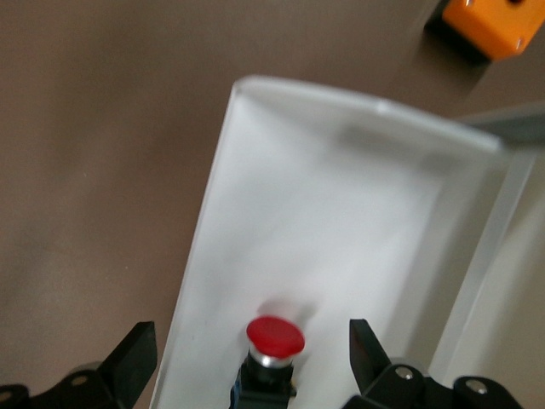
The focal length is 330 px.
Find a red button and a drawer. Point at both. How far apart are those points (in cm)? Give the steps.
Red button: at (274, 336), depth: about 22.1 cm
Drawer: at (214, 221), depth: about 21.7 cm
Offset across the image: about 8.7 cm
Depth offset = 22.1 - 21.7 = 0.4 cm
Total distance = sqrt(offset across the image^2 + depth offset^2) = sqrt(8.7^2 + 0.4^2) = 8.7 cm
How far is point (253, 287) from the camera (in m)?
0.232
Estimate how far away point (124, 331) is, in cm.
38.2
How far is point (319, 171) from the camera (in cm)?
21.9
